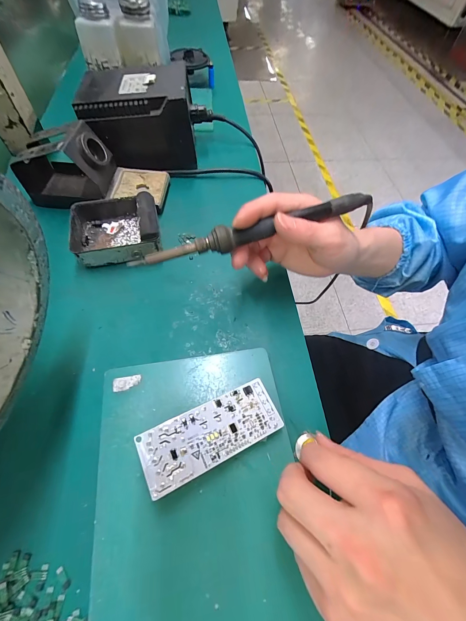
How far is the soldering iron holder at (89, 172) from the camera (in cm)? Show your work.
Endpoints: (10, 167), (167, 173)
Real size: about 19.6 cm
Size in pixels = sqrt((167 - 10)^2 + (173 - 167)^2) = 157 px
Focal length: about 270 px
Depth = focal length * real size / size in pixels = 270 * 19.6 / 157 = 33.7 cm
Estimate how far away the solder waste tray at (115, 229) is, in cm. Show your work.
Endpoints: (69, 239), (159, 223)
Real size: about 10.4 cm
Size in pixels = sqrt((159 - 69)^2 + (239 - 223)^2) = 91 px
Depth = focal length * real size / size in pixels = 270 * 10.4 / 91 = 30.9 cm
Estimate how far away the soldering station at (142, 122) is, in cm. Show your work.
Endpoints: (71, 104), (191, 104)
Real size: about 16.8 cm
Size in pixels = 191 - 71 = 120 px
Depth = focal length * real size / size in pixels = 270 * 16.8 / 120 = 37.8 cm
